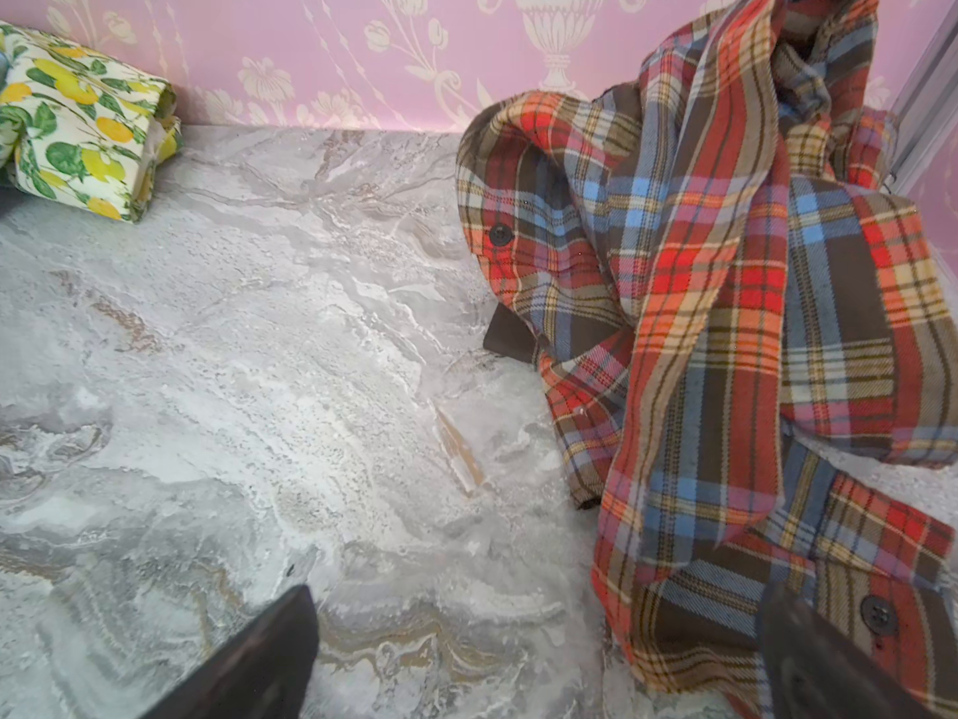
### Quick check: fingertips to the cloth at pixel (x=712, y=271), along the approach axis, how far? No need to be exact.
9 centimeters

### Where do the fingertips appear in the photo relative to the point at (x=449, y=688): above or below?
Above

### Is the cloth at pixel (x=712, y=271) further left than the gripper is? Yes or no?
No

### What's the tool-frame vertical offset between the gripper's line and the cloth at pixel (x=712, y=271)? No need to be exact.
Up: 4 centimeters

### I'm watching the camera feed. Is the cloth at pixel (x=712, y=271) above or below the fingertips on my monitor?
Above

